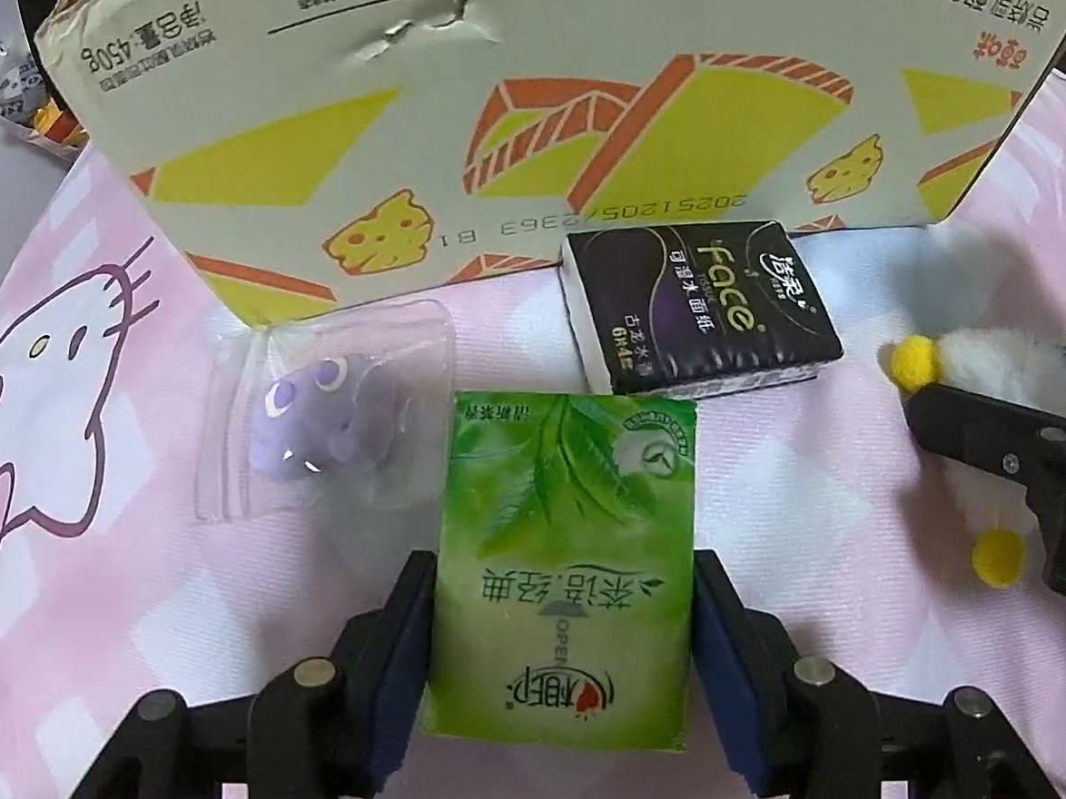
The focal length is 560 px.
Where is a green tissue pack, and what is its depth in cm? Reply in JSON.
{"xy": [563, 584], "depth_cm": 10.1}
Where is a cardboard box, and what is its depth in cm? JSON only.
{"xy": [381, 64], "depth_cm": 8.1}
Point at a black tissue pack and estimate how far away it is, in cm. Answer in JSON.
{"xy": [695, 310], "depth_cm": 12.8}
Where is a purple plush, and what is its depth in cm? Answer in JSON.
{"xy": [326, 416], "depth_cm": 12.4}
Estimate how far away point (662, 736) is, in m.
0.092
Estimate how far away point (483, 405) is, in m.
0.114
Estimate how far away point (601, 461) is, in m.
0.109
